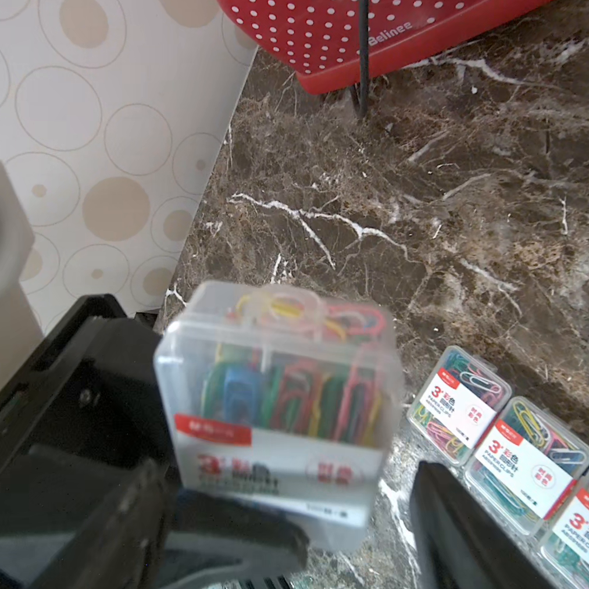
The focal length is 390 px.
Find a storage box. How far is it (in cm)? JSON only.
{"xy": [275, 363], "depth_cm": 8.1}
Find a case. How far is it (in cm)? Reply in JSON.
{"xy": [531, 460], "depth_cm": 25.3}
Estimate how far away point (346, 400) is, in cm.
8.1
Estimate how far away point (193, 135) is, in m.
0.656
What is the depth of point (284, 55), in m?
0.403
